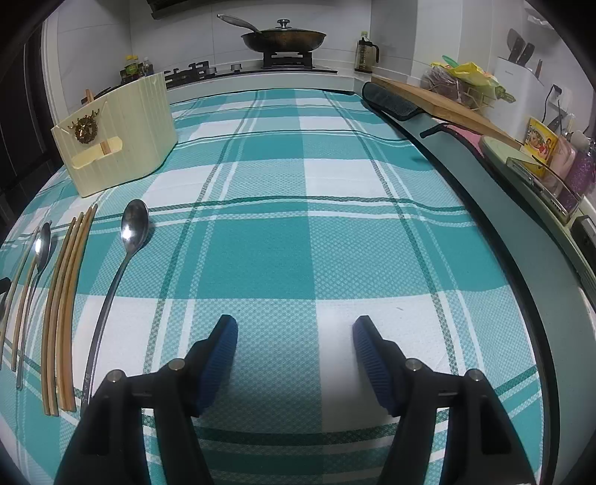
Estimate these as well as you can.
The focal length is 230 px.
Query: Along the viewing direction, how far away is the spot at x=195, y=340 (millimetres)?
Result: around 114 mm
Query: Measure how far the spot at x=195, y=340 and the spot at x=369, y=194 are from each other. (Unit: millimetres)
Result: around 182 mm
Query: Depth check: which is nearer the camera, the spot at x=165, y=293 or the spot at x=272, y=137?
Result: the spot at x=165, y=293
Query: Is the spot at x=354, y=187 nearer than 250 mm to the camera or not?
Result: yes
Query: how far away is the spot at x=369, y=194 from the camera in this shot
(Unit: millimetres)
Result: around 196 mm
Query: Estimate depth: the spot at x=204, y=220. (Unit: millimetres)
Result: around 174 mm
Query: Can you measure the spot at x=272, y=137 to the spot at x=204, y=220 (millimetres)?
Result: around 173 mm
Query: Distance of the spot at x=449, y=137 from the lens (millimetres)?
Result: around 190 mm
